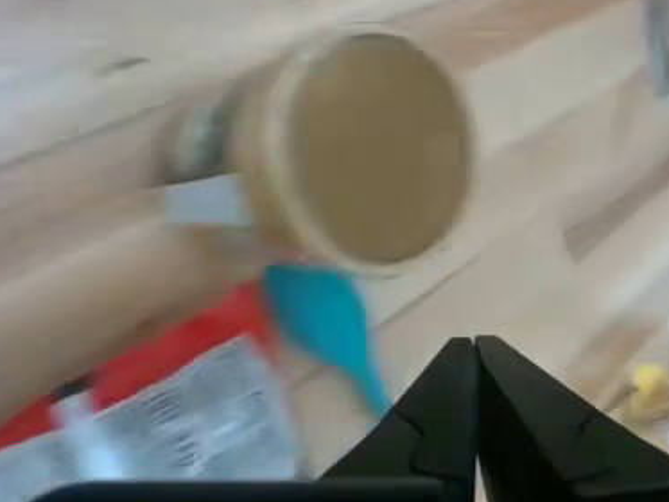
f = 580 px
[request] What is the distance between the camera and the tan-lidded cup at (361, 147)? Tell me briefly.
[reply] 136 millimetres, roughly.
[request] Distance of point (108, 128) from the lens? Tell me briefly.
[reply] 214 millimetres, roughly.
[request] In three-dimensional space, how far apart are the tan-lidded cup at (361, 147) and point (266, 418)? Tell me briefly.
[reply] Roughly 111 millimetres in a straight line.
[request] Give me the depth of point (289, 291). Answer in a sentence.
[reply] I'd estimate 238 millimetres.
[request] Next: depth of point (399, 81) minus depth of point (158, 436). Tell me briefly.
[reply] Estimated -51 millimetres.
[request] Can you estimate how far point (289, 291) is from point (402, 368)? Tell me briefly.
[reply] Roughly 75 millimetres.
